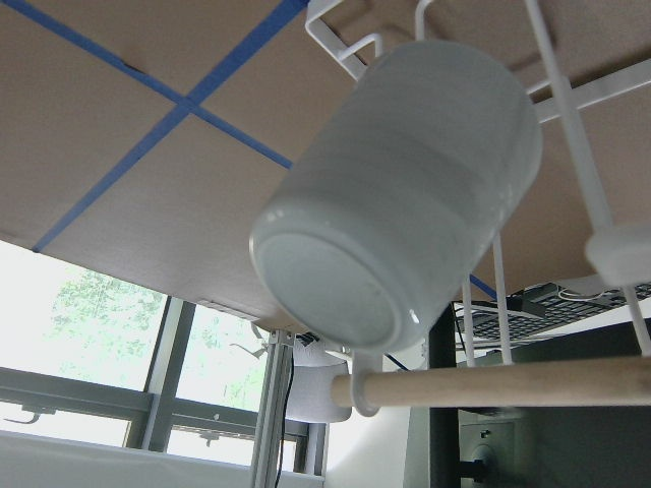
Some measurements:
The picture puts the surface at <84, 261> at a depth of 58.9 centimetres.
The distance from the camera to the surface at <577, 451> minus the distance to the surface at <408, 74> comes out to 35.9 centimetres.
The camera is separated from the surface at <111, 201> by 43.7 centimetres.
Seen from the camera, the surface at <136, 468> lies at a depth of 168.3 centimetres.
